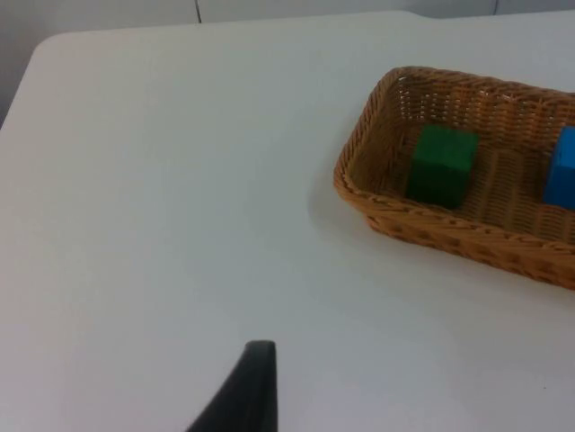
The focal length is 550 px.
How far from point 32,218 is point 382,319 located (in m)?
0.337

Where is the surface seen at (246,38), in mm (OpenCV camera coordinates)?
(-57, -239, 706)

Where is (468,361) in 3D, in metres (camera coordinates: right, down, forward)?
(0.133, 0.101, 0.415)

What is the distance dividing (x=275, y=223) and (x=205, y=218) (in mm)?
66

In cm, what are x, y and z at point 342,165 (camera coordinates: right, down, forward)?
(4.4, -5.1, 46.5)

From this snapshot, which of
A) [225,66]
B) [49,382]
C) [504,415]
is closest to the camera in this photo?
[504,415]

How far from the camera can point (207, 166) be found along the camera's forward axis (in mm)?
560

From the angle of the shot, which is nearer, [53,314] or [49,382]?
[49,382]

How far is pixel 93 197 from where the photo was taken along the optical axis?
0.538 metres

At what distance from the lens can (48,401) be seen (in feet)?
1.336

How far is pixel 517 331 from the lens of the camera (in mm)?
430

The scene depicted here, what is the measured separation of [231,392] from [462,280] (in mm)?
400

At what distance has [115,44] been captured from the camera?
70.8cm

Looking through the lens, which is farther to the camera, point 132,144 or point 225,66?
point 225,66

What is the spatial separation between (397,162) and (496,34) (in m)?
0.276

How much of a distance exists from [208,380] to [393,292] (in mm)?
164

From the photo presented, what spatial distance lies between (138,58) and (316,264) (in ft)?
1.255

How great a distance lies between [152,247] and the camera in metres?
0.496

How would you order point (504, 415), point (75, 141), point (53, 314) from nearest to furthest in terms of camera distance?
point (504, 415)
point (53, 314)
point (75, 141)

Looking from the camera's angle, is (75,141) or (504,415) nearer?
(504,415)

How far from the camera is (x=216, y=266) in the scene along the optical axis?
1.573 ft

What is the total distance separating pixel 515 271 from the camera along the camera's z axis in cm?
45.8

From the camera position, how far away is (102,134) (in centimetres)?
59.7
